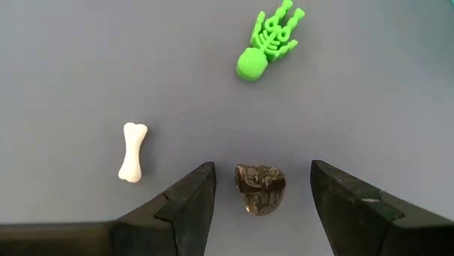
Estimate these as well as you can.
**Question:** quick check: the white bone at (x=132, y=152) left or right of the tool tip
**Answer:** Left

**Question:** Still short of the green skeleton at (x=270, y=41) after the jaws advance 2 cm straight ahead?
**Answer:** No

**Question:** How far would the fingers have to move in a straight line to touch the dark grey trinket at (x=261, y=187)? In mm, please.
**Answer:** 11 mm

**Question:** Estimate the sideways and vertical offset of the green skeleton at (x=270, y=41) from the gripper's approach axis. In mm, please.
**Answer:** Right by 2 mm and up by 57 mm

